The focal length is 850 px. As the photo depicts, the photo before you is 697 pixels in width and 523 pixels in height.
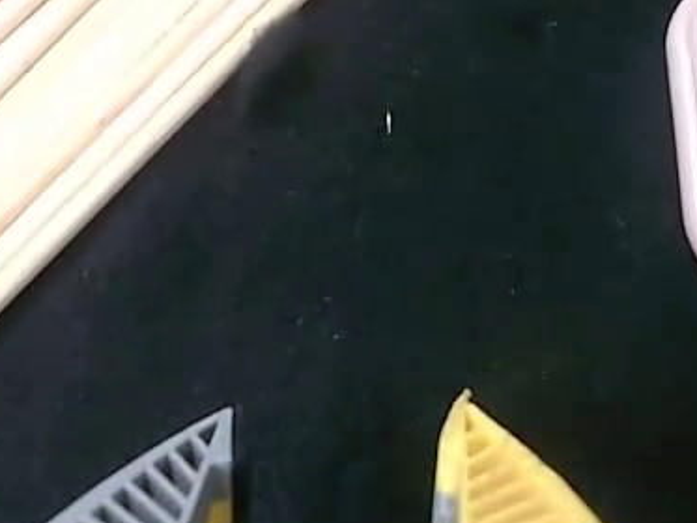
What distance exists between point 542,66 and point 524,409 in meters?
0.070

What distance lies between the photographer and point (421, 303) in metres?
0.161

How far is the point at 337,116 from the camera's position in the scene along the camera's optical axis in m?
0.174

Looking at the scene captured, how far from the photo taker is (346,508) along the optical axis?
0.148 meters

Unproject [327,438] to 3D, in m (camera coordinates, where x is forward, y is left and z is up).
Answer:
(0.152, 0.004, -0.032)

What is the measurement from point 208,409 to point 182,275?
0.089ft

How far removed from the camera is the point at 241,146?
0.172m

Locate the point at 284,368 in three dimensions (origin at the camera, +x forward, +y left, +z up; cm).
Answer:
(15.7, 1.2, -2.0)

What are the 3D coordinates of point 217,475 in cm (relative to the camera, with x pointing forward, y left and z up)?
(11.7, 1.8, -3.0)

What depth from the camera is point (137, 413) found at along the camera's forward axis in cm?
15.4

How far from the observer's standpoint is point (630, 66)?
176mm

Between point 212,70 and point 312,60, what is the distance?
21mm

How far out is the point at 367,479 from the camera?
150mm

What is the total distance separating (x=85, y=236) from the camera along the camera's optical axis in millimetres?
166

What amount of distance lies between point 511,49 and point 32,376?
115 mm

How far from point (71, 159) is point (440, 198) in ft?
0.243

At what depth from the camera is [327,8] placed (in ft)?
0.598

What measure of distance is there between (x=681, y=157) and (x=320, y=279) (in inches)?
2.81
